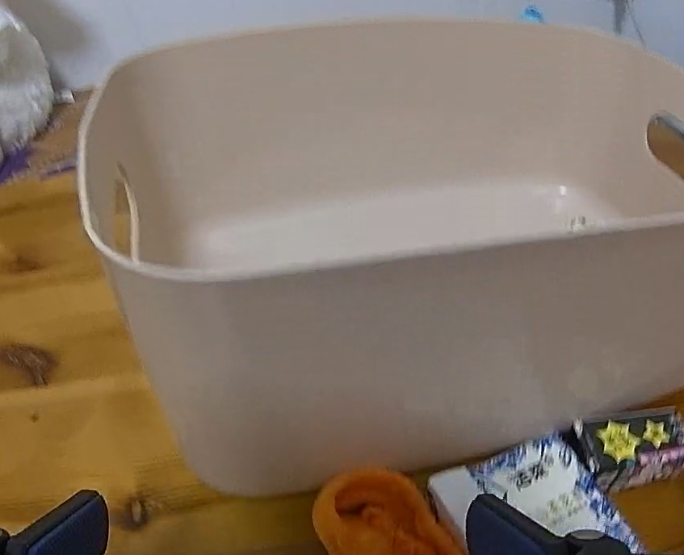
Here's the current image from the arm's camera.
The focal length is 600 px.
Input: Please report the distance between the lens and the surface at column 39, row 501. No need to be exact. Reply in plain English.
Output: The image puts the surface at column 39, row 501 at a depth of 0.21 m.
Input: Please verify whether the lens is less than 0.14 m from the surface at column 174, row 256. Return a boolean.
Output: false
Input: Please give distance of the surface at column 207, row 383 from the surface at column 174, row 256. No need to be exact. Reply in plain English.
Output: The distance separating the surface at column 207, row 383 and the surface at column 174, row 256 is roughly 0.17 m.
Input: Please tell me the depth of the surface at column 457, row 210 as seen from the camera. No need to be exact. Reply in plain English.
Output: In this image, the depth of the surface at column 457, row 210 is roughly 0.37 m.
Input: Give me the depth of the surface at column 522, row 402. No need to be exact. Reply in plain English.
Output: The surface at column 522, row 402 appears at a camera distance of 0.20 m.
